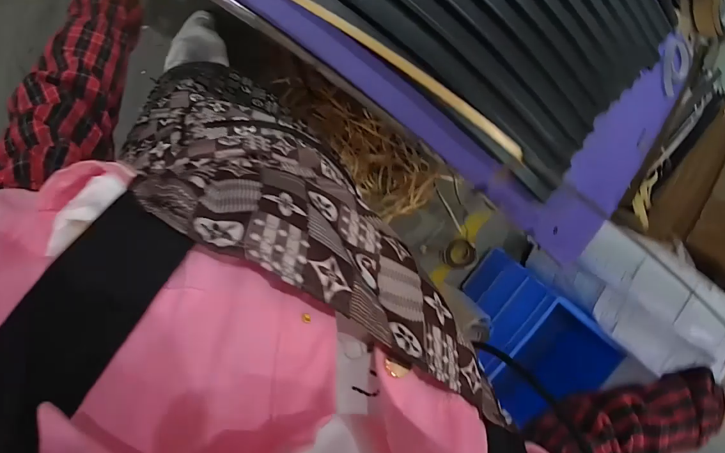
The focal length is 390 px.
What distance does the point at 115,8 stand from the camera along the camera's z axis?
272 mm

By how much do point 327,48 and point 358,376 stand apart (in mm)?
399

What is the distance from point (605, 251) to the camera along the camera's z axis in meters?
1.25

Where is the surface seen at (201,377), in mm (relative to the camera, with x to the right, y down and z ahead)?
(-52, 50, 114)

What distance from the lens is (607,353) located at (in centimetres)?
159.8

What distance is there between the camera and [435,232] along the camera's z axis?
1415 mm

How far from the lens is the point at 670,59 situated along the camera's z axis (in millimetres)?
561

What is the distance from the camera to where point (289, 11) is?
1.377 feet

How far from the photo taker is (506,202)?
589 mm

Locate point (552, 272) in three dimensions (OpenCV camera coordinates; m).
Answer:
(0.787, 0.197, 1.492)

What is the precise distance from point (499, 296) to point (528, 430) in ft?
3.60

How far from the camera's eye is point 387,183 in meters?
1.26

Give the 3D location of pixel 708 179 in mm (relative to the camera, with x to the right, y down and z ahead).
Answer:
(1405, -164, 1119)

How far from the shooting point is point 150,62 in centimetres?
99.7

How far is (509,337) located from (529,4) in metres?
1.05

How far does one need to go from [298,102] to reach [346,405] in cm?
104.3
